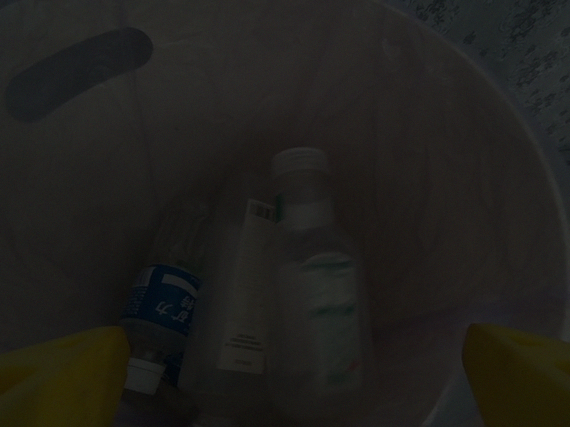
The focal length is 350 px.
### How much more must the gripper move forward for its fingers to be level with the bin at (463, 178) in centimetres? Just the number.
10.9

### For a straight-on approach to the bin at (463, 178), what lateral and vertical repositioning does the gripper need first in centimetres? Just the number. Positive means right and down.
9.1, -0.8

